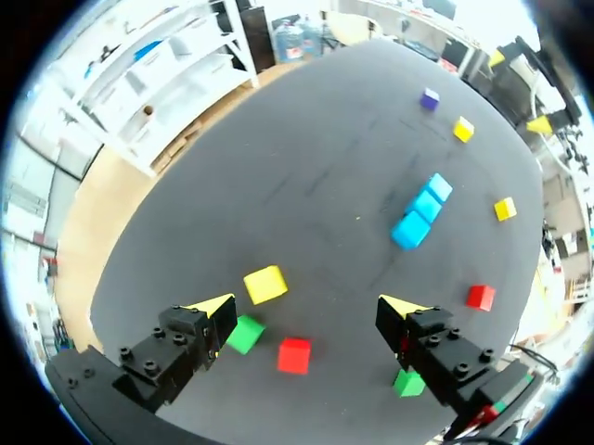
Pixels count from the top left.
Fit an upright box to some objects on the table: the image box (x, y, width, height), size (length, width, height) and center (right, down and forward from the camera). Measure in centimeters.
red cube: [278, 338, 33, 37]; [3.5, 3.1, 2.9]; [-0.4, 14.2, 17.4] cm
yellow cube: [244, 265, 44, 40]; [3.7, 3.1, 2.9]; [-3.2, 6.5, 19.8] cm
blue cube: [392, 210, 39, 40]; [3.6, 3.4, 2.9]; [12.8, 1.0, 19.9] cm

